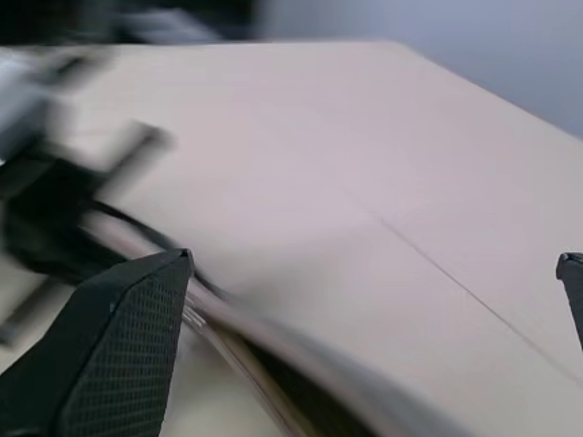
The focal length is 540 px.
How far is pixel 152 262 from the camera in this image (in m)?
0.094

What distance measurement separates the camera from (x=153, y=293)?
85 millimetres

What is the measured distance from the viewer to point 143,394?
78 millimetres

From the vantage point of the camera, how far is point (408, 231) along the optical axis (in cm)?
44.1

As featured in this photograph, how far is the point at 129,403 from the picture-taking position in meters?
0.074

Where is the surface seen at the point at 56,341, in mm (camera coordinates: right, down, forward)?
(-29, 15, 68)

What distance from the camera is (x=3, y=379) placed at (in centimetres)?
6.4

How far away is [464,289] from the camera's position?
15.17 inches

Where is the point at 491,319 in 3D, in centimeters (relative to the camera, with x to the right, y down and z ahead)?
(13.8, 7.0, 35.9)

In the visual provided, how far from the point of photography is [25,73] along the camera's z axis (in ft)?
0.690

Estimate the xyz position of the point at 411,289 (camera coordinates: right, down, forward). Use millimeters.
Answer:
(86, 51, 378)

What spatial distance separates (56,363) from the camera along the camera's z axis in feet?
0.212
